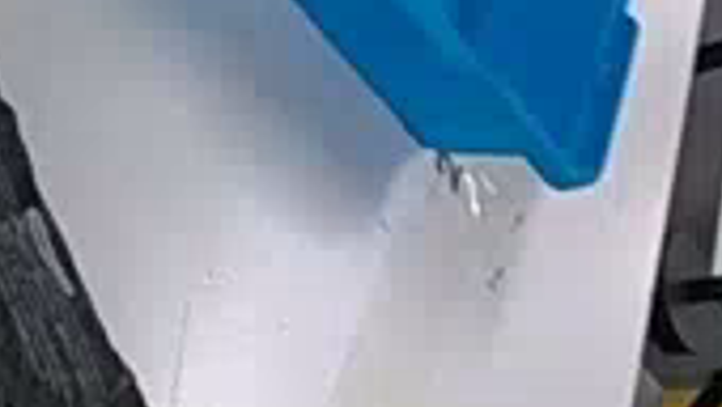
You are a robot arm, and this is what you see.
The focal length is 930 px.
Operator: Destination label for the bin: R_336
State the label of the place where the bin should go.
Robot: The bin should go to R_336.
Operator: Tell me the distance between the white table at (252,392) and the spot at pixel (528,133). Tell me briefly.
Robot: About 0.137 metres.
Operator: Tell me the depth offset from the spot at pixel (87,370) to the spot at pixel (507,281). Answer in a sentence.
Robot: It's 0.204 metres farther away.
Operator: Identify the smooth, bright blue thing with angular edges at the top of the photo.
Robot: It looks like part of a blue plastic bin or tray.
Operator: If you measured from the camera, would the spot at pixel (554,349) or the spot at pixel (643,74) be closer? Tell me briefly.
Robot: Closer: the spot at pixel (554,349)
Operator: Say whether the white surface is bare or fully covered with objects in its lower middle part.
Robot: Mostly bare
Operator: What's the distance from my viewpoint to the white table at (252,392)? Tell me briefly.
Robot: Looks like 0.318 metres.
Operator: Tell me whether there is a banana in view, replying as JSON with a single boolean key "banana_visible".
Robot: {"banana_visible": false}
